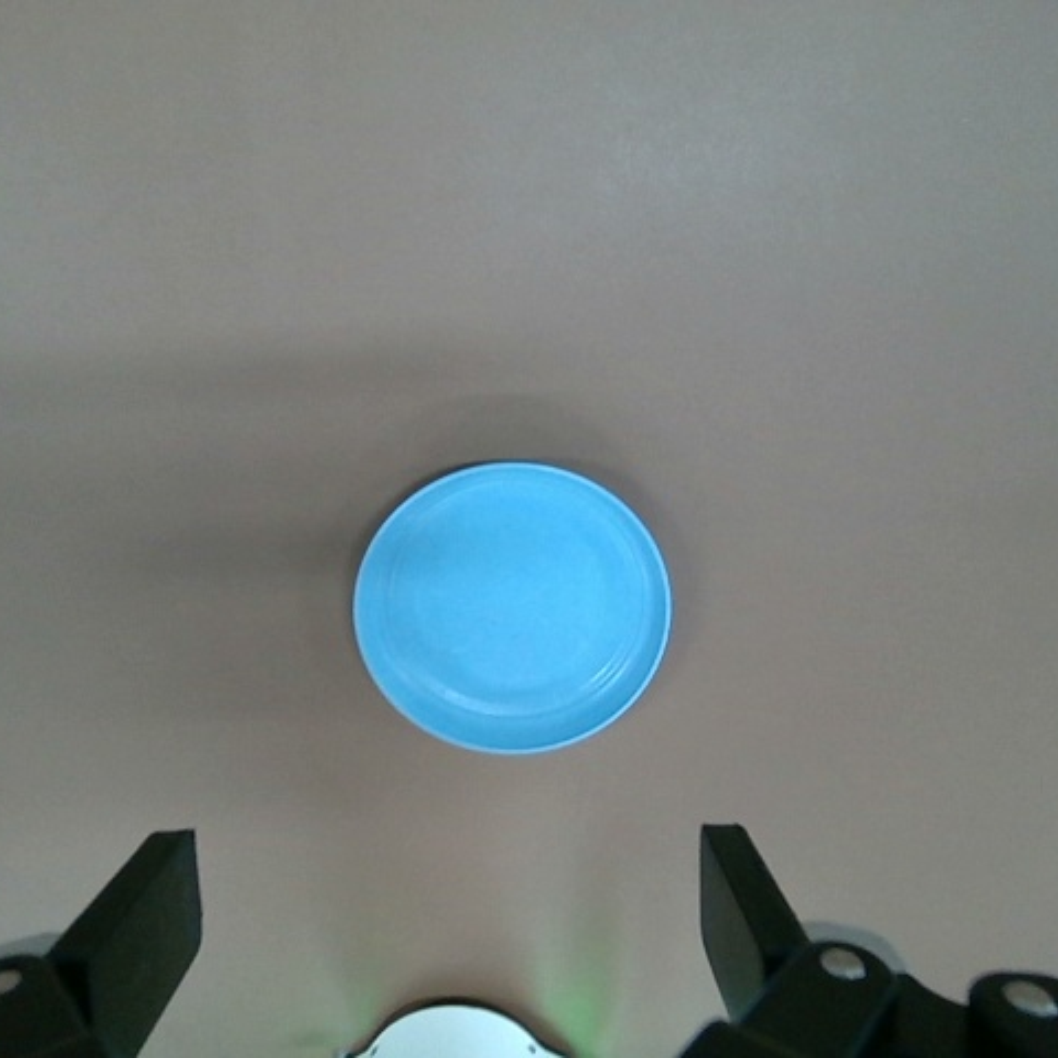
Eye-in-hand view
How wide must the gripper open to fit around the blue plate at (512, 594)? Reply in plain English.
Somewhere near 19.8 centimeters.
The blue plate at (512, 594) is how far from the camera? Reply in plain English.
Close to 55.0 centimeters.
